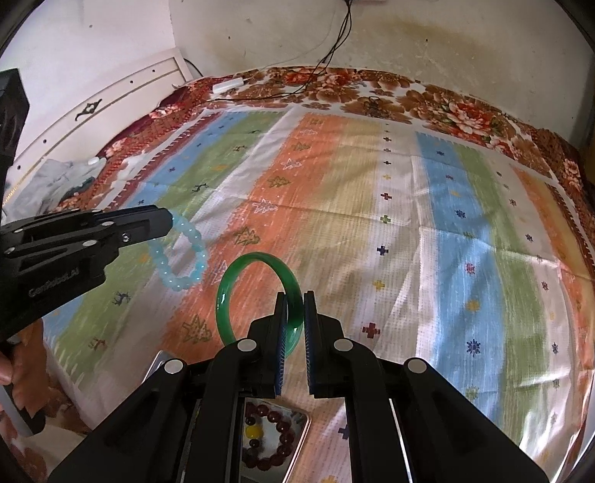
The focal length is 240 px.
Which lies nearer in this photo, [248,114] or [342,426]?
[342,426]

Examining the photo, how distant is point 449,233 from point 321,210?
0.681 feet

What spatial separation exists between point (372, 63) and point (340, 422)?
1.07 m

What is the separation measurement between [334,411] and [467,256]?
0.911ft

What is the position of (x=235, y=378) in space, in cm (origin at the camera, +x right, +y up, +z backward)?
(-1.9, -4.1, -6.1)

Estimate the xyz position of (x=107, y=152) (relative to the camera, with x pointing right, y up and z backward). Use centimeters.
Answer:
(-67.7, 32.1, -59.3)

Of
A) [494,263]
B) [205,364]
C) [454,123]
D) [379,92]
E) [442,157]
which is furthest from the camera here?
[379,92]

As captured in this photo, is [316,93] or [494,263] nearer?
[494,263]

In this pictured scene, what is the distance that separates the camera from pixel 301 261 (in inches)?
11.96

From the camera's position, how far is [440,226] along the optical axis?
0.32 metres

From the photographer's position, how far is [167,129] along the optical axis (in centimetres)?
65.5

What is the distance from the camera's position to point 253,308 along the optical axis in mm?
262

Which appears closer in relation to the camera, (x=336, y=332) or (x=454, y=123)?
(x=336, y=332)

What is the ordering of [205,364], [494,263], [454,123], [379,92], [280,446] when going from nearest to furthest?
[205,364], [280,446], [494,263], [454,123], [379,92]

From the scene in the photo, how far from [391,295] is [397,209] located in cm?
15.5

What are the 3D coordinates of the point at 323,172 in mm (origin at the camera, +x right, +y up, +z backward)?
(48, 129, -425)

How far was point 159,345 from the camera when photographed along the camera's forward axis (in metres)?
0.23

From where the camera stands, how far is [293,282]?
12.3 cm

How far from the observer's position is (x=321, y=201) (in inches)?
14.69

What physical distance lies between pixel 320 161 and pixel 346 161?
5.3 centimetres

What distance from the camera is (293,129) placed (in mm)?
550

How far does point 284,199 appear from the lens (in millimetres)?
383

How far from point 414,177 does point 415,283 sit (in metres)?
0.24
